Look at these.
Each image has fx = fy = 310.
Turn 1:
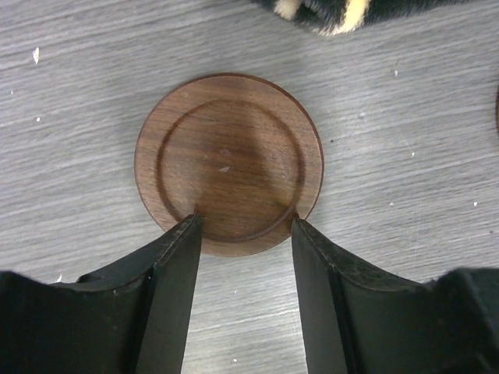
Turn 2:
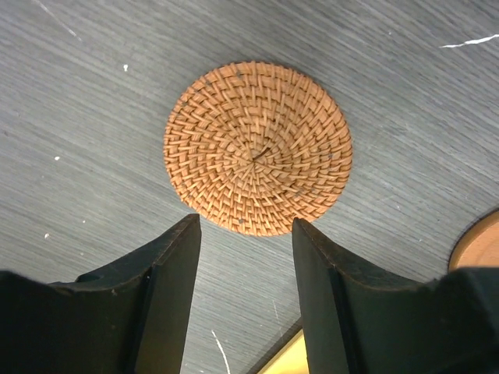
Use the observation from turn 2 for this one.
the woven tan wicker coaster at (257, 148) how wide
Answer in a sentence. Width-wise, the woven tan wicker coaster at (257, 148) comes in at 9.7 cm.
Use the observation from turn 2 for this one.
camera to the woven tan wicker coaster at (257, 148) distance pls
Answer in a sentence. The woven tan wicker coaster at (257, 148) lies at roughly 15.5 cm from the camera.
